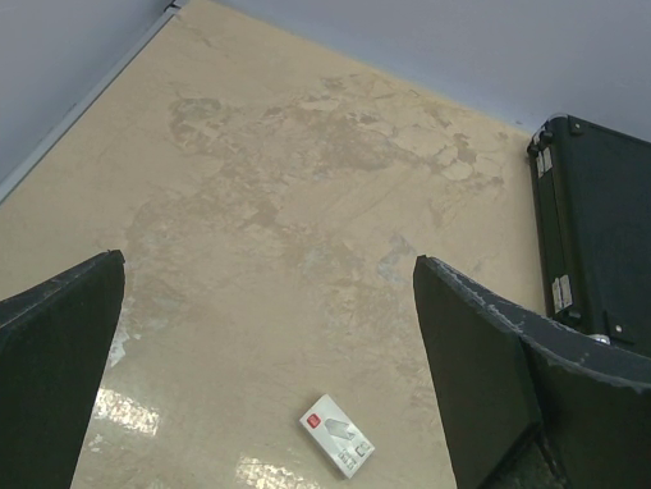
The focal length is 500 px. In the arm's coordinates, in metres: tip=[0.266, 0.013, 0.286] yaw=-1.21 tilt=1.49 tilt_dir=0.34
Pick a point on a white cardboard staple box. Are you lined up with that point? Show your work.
White cardboard staple box: at (334, 432)
Where the gripper would land if it went straight down: (205, 442)
Error right in the picture ≈ 0.095 m
Error up in the picture ≈ 0.007 m
Picture right, in the arm's axes = (cos(yaw), sin(yaw)) = (cos(-1.21), sin(-1.21)) = (0.353, -0.936)
Picture up, in the arm's axes = (-sin(yaw), cos(yaw)) = (0.936, 0.353)
Move = error right · picture right + error up · picture up = 0.095 · (0.353, -0.936) + 0.007 · (0.936, 0.353) = (0.040, -0.086) m
New position = tip + move = (0.266, 0.013) + (0.040, -0.086) = (0.306, -0.073) m
Length of the move = √(0.040² + (-0.086)²) = 0.095 m
Lined up (within 0.02 m)? 0.095 ≥ 0.02, so no
